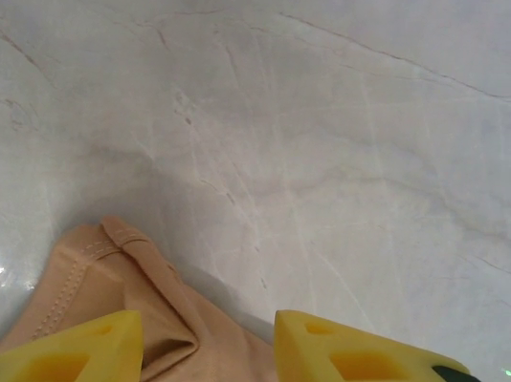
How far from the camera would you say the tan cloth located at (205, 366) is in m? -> 0.140 meters.
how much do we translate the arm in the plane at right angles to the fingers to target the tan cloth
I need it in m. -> 0.001 meters left and 0.049 meters down.
